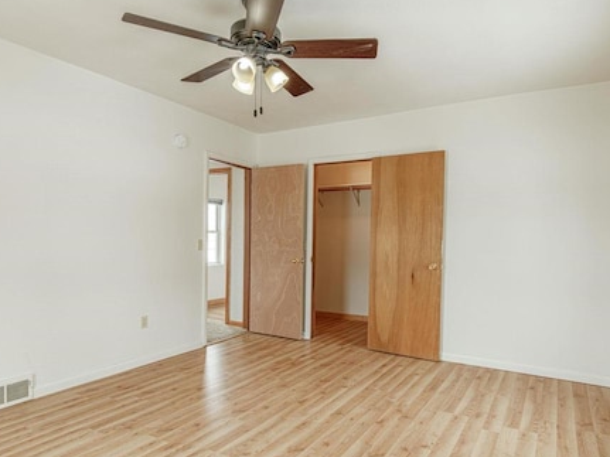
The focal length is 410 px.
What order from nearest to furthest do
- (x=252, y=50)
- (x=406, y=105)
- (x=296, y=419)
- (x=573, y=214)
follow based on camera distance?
(x=252, y=50) → (x=296, y=419) → (x=573, y=214) → (x=406, y=105)

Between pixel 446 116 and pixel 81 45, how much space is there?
314 centimetres

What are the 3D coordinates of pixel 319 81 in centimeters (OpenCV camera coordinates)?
(12, -122, 345)

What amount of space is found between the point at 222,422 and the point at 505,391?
2216 mm

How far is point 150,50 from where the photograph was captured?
2.97 m

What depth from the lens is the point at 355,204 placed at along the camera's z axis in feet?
20.2

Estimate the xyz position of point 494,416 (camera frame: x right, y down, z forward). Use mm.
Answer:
(1309, 1299, 2711)

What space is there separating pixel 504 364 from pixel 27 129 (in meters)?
4.35

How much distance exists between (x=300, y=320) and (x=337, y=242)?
183 cm

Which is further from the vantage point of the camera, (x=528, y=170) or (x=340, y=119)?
(x=340, y=119)

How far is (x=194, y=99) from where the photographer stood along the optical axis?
13.2 feet

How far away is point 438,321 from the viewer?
3.93m

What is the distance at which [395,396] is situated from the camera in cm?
306

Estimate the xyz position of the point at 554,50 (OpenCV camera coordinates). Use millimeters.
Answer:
(1716, -1221, 2807)

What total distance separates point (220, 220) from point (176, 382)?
4664mm

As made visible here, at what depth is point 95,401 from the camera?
298 centimetres

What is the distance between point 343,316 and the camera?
20.3ft

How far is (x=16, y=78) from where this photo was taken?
2.96 meters

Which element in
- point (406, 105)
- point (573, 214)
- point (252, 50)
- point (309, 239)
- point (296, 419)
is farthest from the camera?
point (309, 239)

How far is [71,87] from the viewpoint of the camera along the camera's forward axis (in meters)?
3.29

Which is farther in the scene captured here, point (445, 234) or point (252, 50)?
point (445, 234)

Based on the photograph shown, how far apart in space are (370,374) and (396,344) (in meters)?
0.68

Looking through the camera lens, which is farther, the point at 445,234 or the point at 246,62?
the point at 445,234
